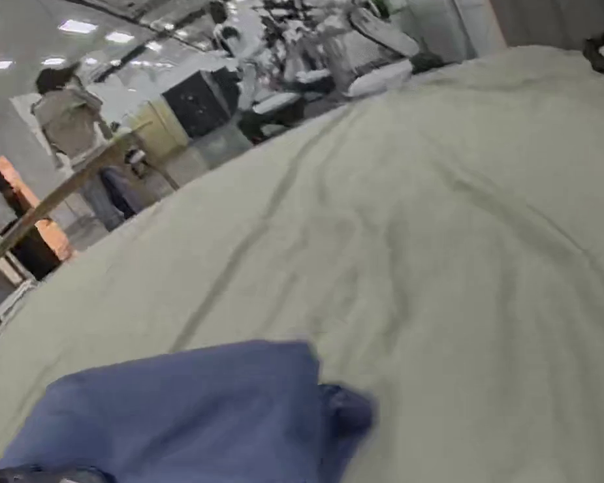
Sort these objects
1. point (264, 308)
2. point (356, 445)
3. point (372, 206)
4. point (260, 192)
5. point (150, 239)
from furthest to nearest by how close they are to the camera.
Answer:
point (150, 239), point (260, 192), point (372, 206), point (264, 308), point (356, 445)

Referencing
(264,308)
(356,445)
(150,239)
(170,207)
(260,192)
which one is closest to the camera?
(356,445)

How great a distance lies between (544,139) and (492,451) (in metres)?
0.372

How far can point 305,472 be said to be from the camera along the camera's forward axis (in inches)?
6.02

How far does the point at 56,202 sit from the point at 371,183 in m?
2.003

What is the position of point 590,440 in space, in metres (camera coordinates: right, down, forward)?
(0.132, 0.077, 0.116)

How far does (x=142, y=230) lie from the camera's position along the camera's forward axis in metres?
0.881

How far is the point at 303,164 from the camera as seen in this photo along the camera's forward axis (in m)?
0.661

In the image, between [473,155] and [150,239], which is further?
[150,239]

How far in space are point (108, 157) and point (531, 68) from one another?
6.117ft

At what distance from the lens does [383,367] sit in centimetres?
20.9

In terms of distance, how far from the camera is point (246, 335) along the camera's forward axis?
0.958ft

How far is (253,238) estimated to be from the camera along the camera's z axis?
462mm

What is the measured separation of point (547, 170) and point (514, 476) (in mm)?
296

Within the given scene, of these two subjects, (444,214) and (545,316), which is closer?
(545,316)

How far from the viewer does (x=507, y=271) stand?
0.228 m

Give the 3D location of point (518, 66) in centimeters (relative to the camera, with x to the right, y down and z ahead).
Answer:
(47.2, -41.4, 69.5)

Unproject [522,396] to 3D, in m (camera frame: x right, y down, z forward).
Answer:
(0.111, 0.069, 0.152)

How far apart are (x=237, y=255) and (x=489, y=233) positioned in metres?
0.281

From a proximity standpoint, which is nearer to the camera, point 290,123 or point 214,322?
point 214,322

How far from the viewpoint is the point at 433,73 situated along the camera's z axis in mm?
948

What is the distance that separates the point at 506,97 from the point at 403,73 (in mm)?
1921

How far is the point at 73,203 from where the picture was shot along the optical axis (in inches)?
241.64
